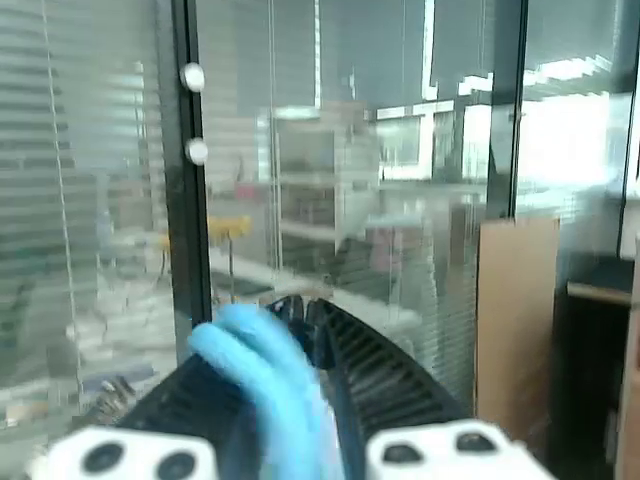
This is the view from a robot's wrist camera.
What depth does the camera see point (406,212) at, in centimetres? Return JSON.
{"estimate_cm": 95.8}
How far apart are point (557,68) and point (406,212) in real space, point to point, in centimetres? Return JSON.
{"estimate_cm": 67.3}
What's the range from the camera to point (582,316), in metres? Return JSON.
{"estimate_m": 1.493}
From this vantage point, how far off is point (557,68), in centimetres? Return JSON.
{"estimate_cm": 123.1}
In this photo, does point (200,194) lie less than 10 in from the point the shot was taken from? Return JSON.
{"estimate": false}
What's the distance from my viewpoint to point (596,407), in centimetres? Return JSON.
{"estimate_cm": 152.0}
